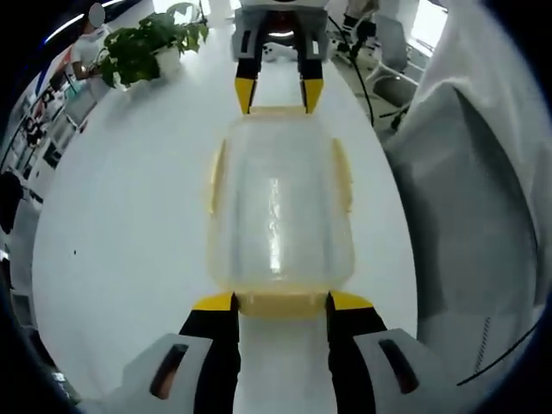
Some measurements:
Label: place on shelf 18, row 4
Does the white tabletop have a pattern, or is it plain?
The tabletop is plain white with no obvious pattern.
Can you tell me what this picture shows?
A clear plastic container with yellowish edges sits on a white table between gripper fingers with yellow tips, with a plant and chairs in the background.
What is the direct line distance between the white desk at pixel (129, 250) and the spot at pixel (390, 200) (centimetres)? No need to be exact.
38
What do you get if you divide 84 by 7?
84 divided by 7 is 12.
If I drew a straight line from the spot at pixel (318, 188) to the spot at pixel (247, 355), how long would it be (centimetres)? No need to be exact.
21
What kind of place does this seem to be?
It looks like an indoor workspace, such as an office or lab.
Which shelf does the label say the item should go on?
The label says shelf 18.
